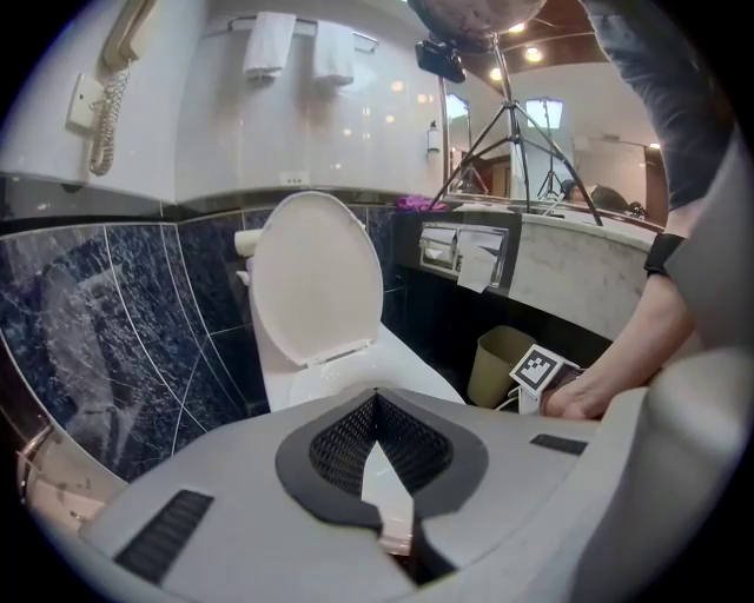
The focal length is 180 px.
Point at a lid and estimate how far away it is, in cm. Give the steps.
Pixel: (316, 277)
Edges: (254, 299), (375, 251)
Apparent size = sqrt((375 - 254)**2 + (299 - 251)**2) = 130 px
Physical size ~ 34.6 cm
Depth = focal length * physical size / apparent size = 180 * 34.6 / 130 = 47.9 cm
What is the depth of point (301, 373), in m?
0.412
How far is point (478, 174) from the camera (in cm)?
81.1
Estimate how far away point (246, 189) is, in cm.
44.6
